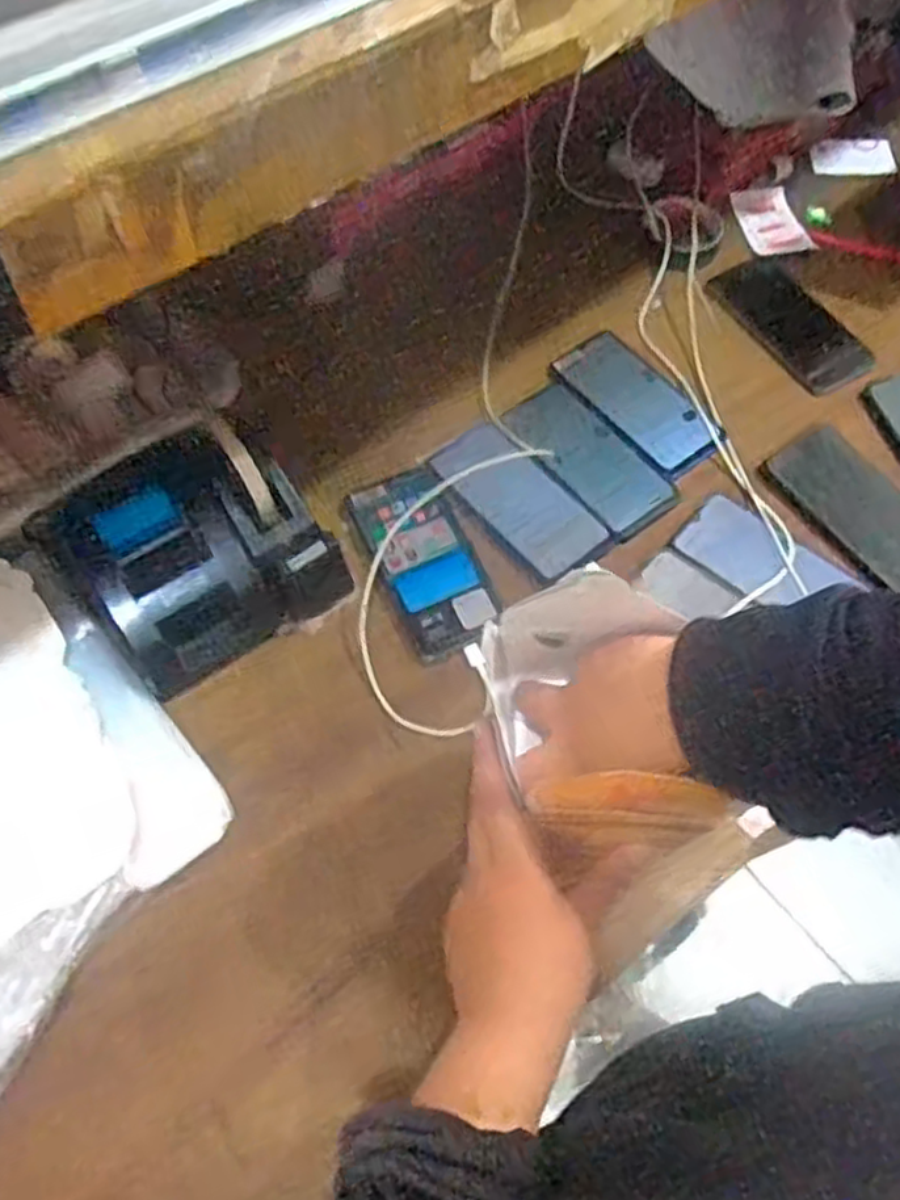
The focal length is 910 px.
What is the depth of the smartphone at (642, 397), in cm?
82.0
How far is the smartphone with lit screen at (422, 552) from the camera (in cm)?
73.9
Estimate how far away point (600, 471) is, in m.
0.785
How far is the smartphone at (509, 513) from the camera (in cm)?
77.3
